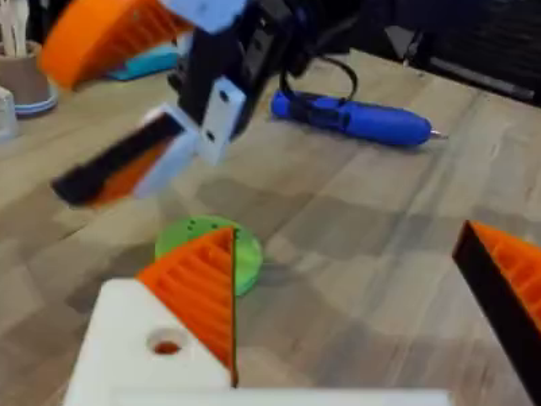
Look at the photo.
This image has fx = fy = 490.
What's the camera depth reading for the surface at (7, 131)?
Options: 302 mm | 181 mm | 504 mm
504 mm
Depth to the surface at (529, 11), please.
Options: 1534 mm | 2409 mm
1534 mm
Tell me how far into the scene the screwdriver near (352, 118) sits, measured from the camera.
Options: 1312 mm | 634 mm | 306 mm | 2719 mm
634 mm
